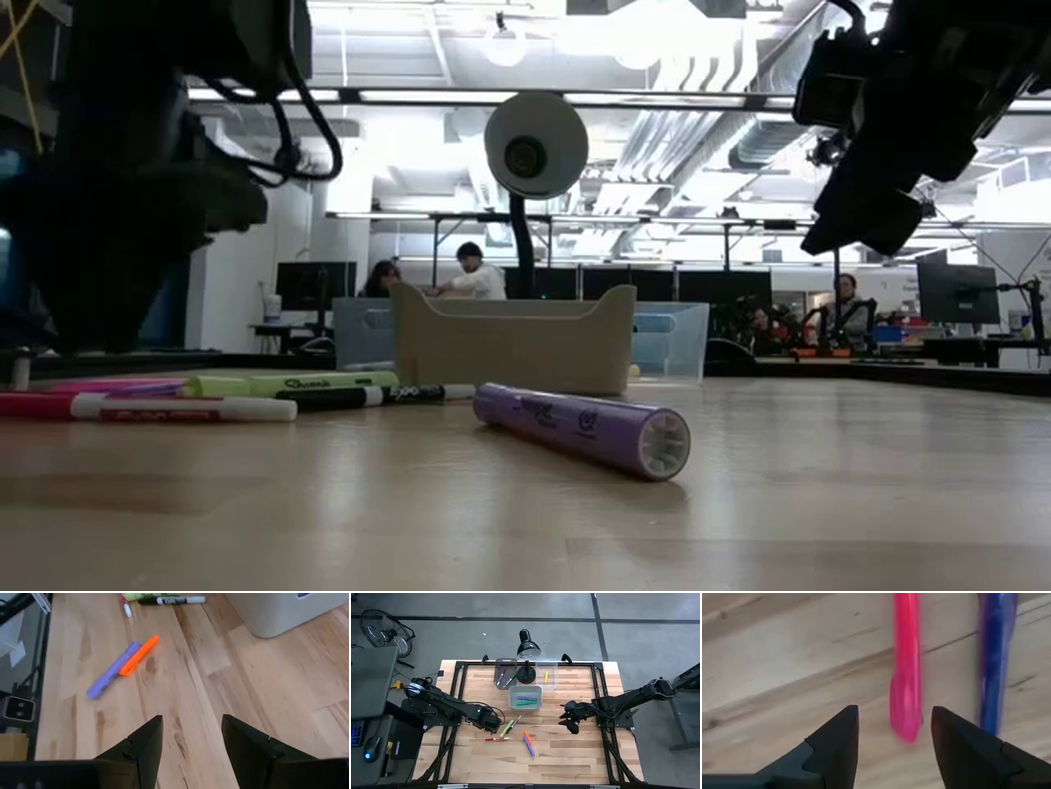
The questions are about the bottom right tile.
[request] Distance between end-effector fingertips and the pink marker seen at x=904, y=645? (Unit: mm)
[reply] 33 mm
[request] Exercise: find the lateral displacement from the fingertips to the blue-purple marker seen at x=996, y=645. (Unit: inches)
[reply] right: 1.6 in
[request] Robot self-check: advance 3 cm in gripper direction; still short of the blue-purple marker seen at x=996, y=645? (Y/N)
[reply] N
